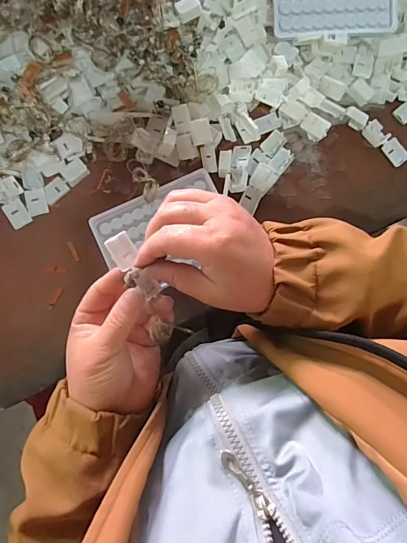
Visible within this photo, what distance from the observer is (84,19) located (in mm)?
342

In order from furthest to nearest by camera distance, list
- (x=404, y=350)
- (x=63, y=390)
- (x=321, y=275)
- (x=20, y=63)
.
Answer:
(x=20, y=63), (x=63, y=390), (x=321, y=275), (x=404, y=350)

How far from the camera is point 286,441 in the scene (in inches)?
9.66

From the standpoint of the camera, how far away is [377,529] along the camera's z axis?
19.7 cm

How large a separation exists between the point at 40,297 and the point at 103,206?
0.109m

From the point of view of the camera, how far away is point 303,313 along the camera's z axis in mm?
271

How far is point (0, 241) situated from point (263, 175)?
0.909ft

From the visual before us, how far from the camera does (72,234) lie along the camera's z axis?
1.286 ft

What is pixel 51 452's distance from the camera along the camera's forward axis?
29.5cm

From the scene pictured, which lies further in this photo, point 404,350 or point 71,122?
point 71,122

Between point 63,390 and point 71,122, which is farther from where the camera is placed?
point 71,122

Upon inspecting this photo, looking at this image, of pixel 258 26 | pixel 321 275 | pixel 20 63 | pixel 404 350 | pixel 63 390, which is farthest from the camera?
pixel 258 26

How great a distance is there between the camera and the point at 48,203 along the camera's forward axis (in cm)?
39.5

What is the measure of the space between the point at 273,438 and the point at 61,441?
15.4 centimetres

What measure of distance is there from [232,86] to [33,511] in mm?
404

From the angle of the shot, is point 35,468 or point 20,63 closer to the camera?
point 35,468

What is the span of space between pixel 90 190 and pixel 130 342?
0.566ft

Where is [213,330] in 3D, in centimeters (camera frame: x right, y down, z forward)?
(1.2, 6.7, 45.0)

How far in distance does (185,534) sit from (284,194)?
30.5 cm

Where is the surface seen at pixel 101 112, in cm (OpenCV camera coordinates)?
(-10.7, -16.7, 39.3)

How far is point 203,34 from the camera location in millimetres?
379

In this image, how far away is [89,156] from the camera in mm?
398

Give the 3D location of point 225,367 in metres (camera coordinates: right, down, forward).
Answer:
(0.019, 0.080, 0.328)
